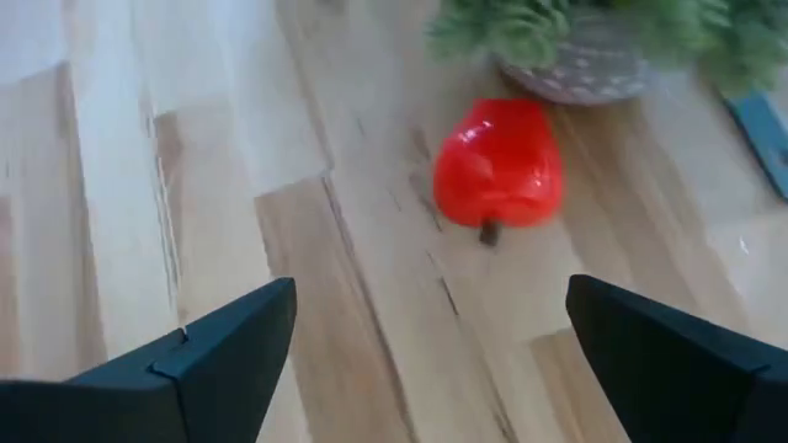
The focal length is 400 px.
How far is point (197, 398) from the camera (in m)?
0.062
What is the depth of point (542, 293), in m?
0.165
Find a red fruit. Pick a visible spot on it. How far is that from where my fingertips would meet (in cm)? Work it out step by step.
Where the fingertips would meet: at (441, 289), depth ≈ 10.9 cm
Red fruit: at (496, 179), depth ≈ 15.9 cm
Ahead = object depth - fingertip depth = 15.9 - 10.9 = 5.0 cm
Right of the fingertips ≈ 2.7 cm
Down from the fingertips ≈ -3.5 cm
Distance = √(ahead² + right² + down²) = √(5.0² + 2.7² + (-3.5)²) = 6.7 cm
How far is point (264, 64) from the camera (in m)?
0.207
